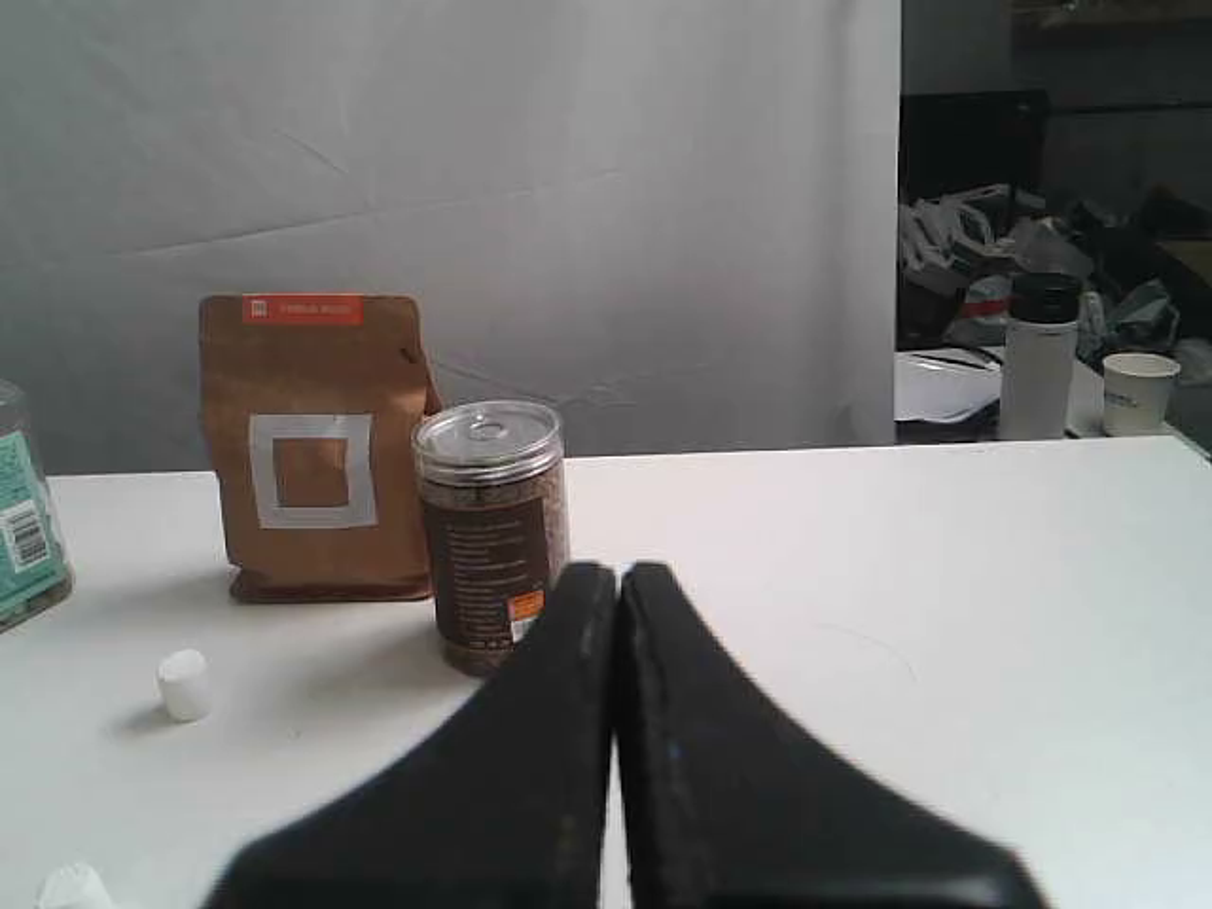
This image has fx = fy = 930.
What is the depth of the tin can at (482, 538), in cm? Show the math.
Real size ≈ 7.1 cm
Edges: (428, 545), (567, 527)
Apparent size = √((567 - 428)² + (545 - 527)²) = 140 px
Distance = focal length × real size / apparent size = 930 × 7.1 / 140 = 47.2 cm
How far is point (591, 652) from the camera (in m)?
0.092
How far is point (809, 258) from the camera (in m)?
0.900
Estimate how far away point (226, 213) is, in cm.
91.0
